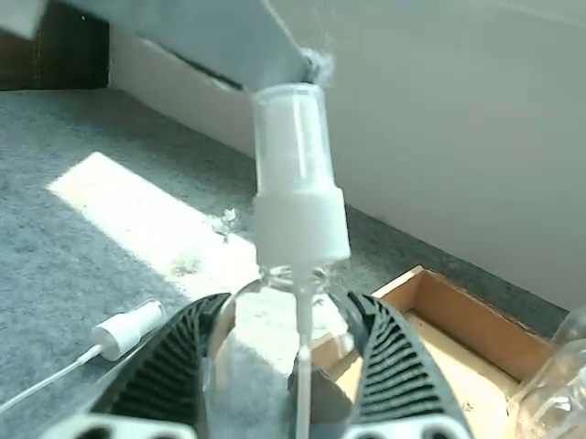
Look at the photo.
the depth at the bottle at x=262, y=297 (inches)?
I'd say 4.1 inches.
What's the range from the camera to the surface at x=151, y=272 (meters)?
I'd estimate 0.317 meters.
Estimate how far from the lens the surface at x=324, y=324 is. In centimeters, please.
It's 10.1 centimeters away.
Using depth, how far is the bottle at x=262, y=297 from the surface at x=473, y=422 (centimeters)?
About 22.4 centimeters apart.
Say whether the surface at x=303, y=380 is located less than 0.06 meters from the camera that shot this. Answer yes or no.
no
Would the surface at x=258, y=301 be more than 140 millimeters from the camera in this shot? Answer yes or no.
no
